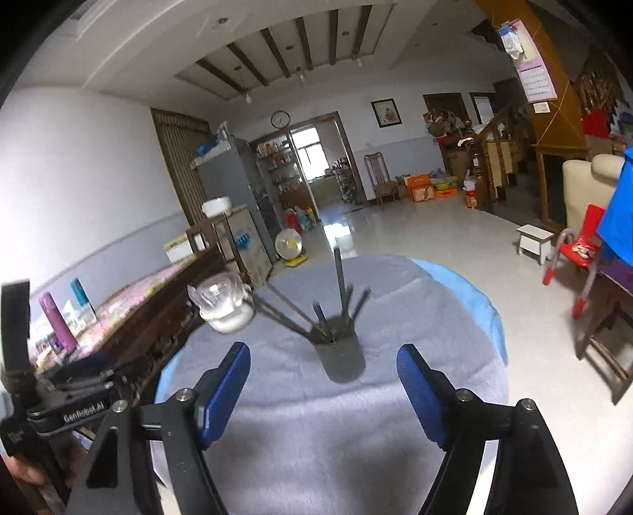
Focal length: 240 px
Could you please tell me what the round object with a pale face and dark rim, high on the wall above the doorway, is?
It is a wall clock.
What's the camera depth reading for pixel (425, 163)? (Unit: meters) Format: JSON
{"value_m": 3.949}
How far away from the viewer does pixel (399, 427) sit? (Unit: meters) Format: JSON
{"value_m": 0.287}
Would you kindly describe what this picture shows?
A wide-angle view of a home interior shows a gripper with blue-padded fingers in front of a cloth-covered round table holding a cup of dark sticks, with chairs, a refrigerator, a staircase and a doorway to another room beyond.
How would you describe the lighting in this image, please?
Bright, with daylight from a window
